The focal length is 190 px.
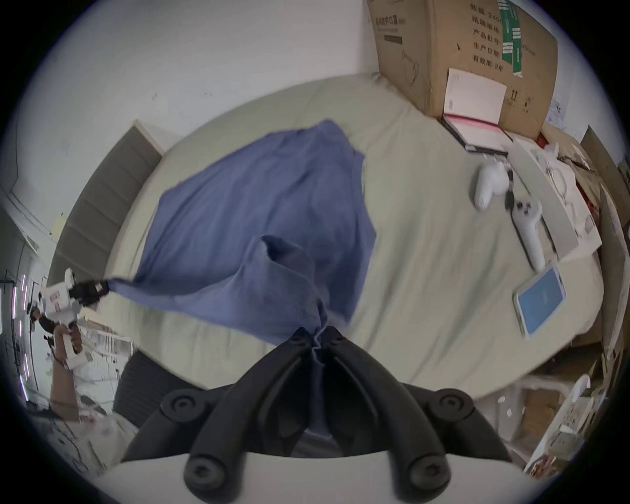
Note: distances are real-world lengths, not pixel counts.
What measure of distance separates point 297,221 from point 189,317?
0.272m

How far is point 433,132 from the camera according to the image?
334 millimetres

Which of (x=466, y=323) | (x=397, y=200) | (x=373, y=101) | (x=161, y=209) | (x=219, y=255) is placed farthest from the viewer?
(x=161, y=209)

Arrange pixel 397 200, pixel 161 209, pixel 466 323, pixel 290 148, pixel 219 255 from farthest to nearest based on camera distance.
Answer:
pixel 161 209
pixel 290 148
pixel 219 255
pixel 397 200
pixel 466 323

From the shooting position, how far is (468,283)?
0.647 ft

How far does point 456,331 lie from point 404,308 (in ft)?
0.264

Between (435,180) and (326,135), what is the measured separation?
252 mm

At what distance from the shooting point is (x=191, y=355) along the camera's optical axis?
0.255 m

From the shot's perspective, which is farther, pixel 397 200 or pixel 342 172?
pixel 342 172

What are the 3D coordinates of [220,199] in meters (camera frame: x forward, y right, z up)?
(0.382, -0.217, 0.122)

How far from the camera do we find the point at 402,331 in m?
0.200

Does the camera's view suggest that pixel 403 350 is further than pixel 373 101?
No

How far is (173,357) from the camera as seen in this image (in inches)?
10.36

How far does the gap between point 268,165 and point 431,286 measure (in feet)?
1.279

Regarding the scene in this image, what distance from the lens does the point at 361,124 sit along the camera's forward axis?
39.5cm

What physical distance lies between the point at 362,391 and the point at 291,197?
31.7cm

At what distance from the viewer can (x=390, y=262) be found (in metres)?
0.241

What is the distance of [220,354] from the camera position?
0.243 m

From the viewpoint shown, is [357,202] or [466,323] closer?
[466,323]

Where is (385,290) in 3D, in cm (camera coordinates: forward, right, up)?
(22.8, 9.2, -4.9)

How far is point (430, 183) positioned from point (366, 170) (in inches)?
4.77

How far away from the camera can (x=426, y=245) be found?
23.7 cm

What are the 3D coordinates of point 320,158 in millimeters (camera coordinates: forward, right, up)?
(349, 11, 190)
